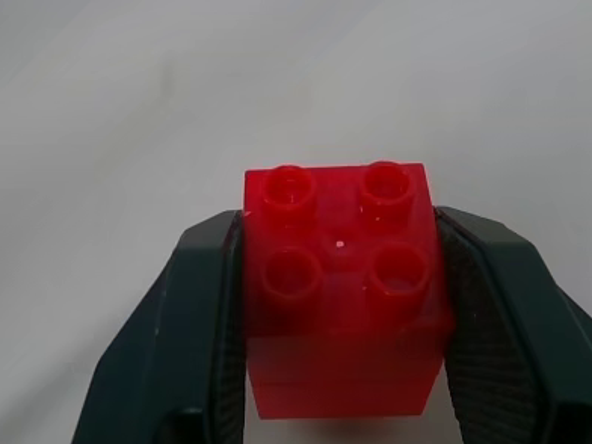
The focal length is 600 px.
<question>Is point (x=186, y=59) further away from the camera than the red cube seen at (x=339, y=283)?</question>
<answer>Yes</answer>
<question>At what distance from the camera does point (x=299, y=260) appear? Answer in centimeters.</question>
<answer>8.1 centimeters</answer>
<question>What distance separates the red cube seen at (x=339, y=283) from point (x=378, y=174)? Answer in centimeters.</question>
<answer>1.8 centimeters</answer>
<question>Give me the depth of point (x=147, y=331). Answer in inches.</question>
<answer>2.6 inches</answer>
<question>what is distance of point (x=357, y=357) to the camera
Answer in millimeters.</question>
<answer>85 millimeters</answer>
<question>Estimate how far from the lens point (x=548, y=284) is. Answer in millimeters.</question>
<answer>70 millimeters</answer>
